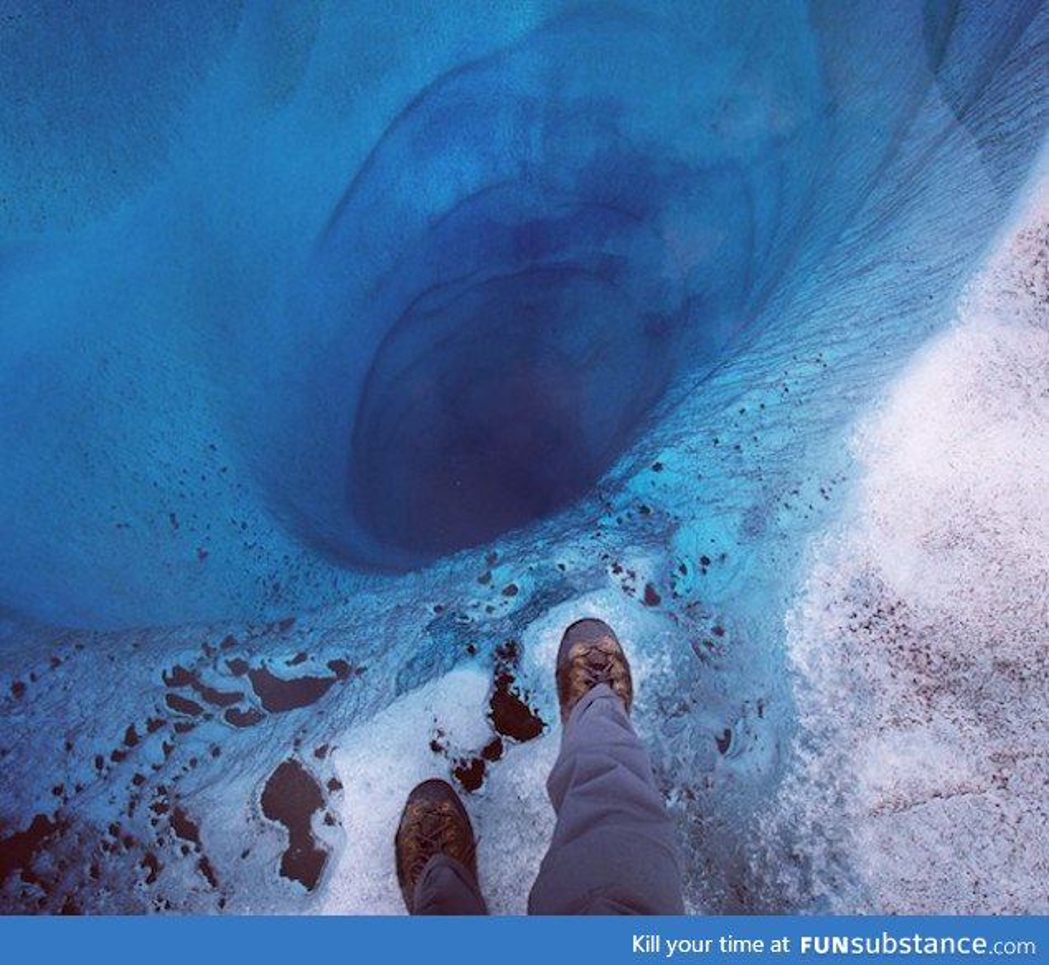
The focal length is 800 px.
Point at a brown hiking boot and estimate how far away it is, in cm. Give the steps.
Pixel: (431, 833)
Edge pixels: (408, 909), (449, 784)
Size in pixels = sqrt((449 - 408)^2 + (909 - 784)^2) = 132 px
Physical size ≈ 19.7 cm
Depth = focal length * physical size / size in pixels = 800 * 19.7 / 132 = 119.4 cm
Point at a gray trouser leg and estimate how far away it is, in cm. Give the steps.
Pixel: (606, 822)
Edge pixels: (596, 687), (614, 913)
Size in pixels = sqrt((614 - 596)^2 + (913 - 687)^2) = 227 px
Physical size ≈ 28.5 cm
Depth = focal length * physical size / size in pixels = 800 * 28.5 / 227 = 100.4 cm
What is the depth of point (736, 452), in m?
1.381
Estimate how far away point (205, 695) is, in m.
1.450
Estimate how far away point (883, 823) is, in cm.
113.3
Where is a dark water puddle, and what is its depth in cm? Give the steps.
Pixel: (296, 817)
Edge pixels: (286, 761), (309, 889)
Size in pixels = sqrt((309 - 286)^2 + (889 - 761)^2) = 130 px
Physical size ≈ 20.6 cm
Depth = focal length * physical size / size in pixels = 800 * 20.6 / 130 = 126.8 cm
